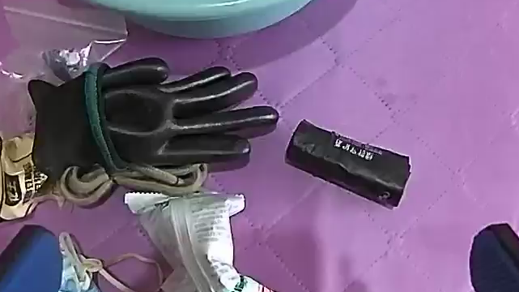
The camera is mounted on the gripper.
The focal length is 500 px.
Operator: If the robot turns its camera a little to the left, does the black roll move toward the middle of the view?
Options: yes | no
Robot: no
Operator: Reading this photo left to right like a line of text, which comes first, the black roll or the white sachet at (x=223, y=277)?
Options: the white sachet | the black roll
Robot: the white sachet
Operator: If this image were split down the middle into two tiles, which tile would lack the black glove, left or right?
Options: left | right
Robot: right
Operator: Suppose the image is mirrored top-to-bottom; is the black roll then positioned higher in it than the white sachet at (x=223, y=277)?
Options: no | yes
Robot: no
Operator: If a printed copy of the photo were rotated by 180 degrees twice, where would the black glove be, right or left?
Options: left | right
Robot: left
